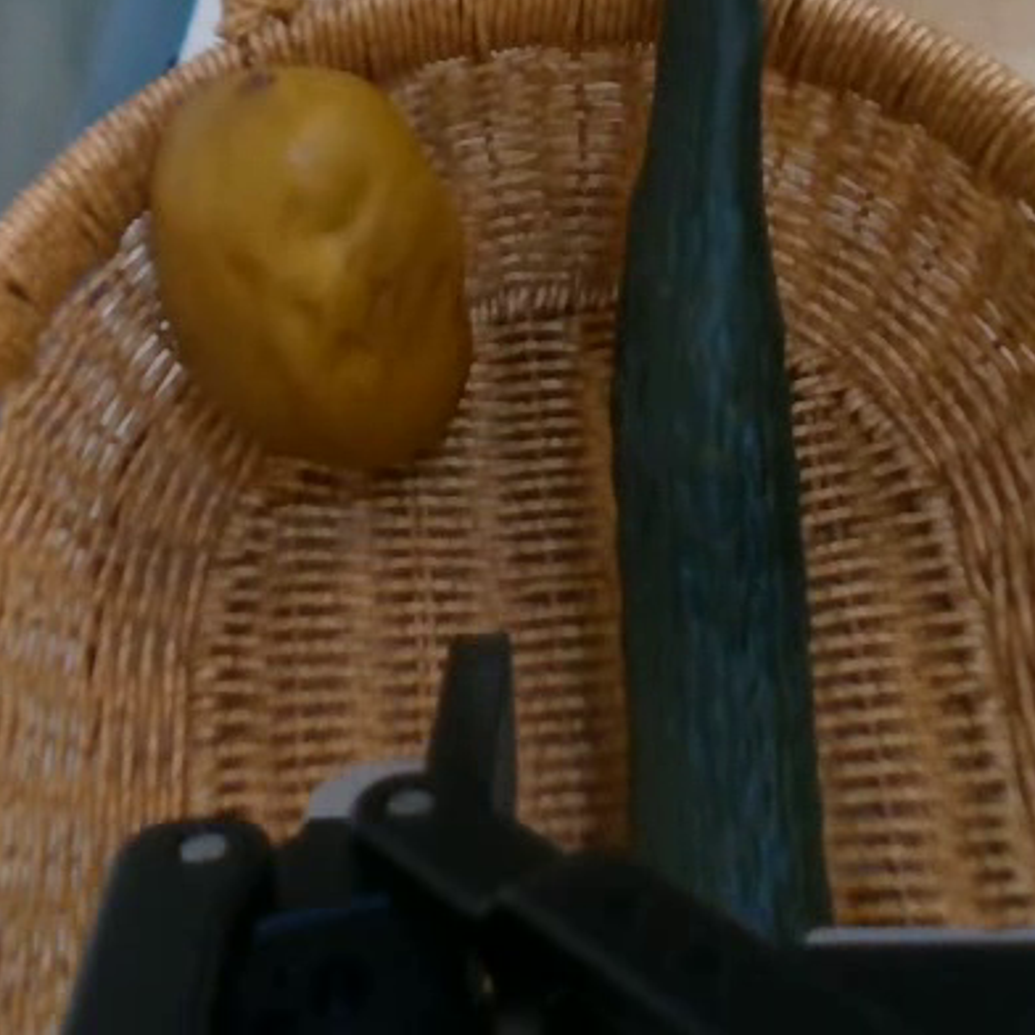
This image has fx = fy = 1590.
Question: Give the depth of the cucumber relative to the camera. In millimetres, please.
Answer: About 295 mm

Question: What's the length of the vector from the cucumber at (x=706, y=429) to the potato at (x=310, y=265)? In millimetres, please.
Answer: About 82 mm

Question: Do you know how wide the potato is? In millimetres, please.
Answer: About 63 mm

